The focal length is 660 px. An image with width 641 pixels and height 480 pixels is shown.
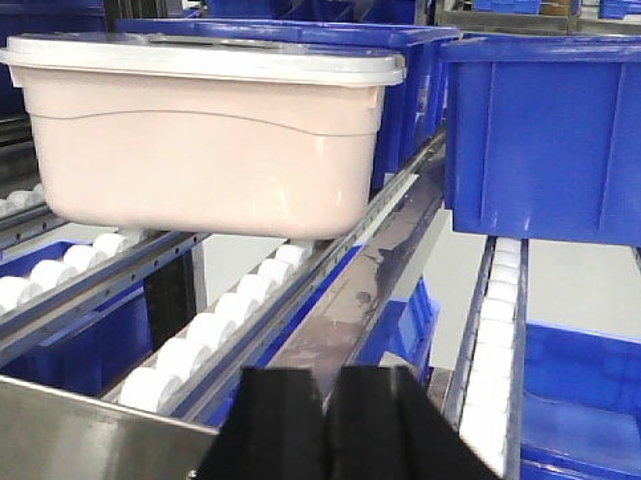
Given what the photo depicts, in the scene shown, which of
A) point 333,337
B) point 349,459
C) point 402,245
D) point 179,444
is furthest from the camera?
point 402,245

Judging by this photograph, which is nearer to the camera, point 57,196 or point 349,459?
point 349,459

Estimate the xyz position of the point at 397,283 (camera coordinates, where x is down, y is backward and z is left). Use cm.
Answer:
(2.9, -43.8, -5.1)

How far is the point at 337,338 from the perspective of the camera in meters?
0.353

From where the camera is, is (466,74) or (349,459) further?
(466,74)

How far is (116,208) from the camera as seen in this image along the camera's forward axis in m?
0.543

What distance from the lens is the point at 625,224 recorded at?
0.572 meters

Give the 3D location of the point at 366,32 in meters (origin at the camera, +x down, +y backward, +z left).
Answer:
(-0.218, -0.691, -0.049)

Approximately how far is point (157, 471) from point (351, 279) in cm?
18.8

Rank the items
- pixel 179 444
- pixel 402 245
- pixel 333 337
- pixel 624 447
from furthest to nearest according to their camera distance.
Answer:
pixel 624 447 → pixel 402 245 → pixel 333 337 → pixel 179 444

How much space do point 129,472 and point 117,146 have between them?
297 millimetres

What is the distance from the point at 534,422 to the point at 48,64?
3.102 ft

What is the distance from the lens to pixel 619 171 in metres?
0.556

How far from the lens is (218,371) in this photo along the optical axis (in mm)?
384

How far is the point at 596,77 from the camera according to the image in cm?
53.3

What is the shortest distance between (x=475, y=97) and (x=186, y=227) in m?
0.270

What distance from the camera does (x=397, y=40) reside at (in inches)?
26.56

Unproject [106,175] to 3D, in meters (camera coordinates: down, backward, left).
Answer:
(-0.052, -0.530, 0.172)

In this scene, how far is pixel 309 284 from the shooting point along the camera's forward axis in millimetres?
521

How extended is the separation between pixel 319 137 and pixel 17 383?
284 millimetres

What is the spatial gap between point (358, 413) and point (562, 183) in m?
0.519

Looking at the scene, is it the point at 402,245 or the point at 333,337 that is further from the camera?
the point at 402,245

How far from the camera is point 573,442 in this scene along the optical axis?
1.047 meters
